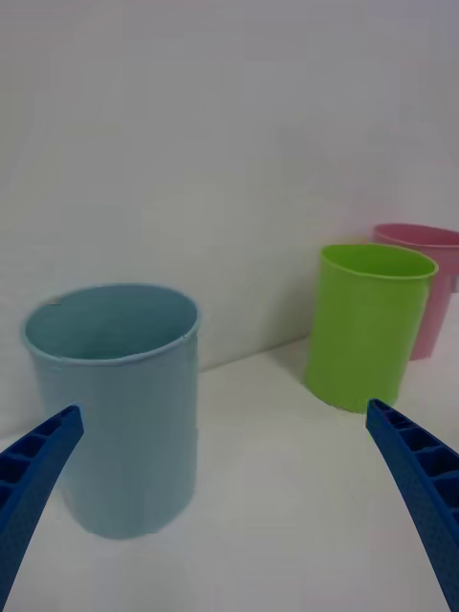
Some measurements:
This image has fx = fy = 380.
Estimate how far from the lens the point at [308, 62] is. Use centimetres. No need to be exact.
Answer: 53 cm.
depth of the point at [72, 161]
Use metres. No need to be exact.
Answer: 0.43 m.
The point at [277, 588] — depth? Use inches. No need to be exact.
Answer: 13 in.
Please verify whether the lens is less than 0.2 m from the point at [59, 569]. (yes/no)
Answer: No.
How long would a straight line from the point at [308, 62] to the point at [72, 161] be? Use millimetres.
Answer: 358 mm.
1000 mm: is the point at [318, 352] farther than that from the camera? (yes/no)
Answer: No.
